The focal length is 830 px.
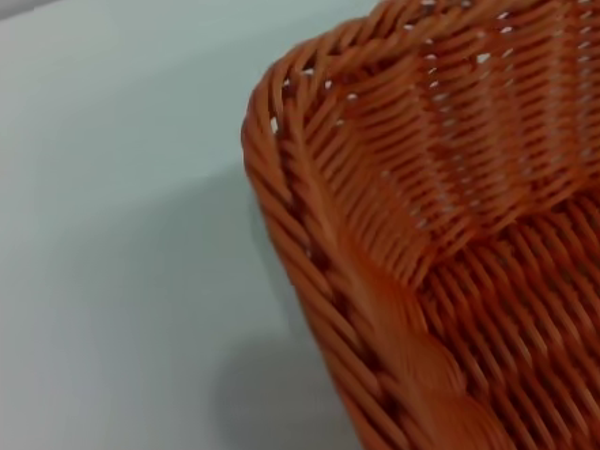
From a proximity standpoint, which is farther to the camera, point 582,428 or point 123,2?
point 123,2

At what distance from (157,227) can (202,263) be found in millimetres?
24

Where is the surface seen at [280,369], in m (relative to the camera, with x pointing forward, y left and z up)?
(0.275, 0.006, -0.048)

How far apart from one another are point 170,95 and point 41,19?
0.081 meters

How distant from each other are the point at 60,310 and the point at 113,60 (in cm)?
11.8

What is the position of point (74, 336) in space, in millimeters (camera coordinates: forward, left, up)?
(289, 79, -39)

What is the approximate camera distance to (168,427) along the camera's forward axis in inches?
10.60

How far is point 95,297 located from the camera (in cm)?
29.6

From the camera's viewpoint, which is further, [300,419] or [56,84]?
[56,84]

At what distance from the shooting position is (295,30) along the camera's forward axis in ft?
1.149

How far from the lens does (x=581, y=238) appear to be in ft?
0.952

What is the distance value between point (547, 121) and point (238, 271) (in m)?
0.116

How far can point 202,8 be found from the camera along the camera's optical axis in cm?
36.4

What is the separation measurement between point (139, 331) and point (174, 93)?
0.348 ft

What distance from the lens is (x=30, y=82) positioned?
354mm

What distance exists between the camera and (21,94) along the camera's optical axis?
0.351m

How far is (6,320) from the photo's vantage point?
0.970ft

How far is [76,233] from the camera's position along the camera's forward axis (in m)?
0.311

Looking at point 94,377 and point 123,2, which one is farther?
point 123,2

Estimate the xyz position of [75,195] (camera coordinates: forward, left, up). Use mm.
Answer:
(321, 87, 12)

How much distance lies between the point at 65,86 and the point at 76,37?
2.8 centimetres
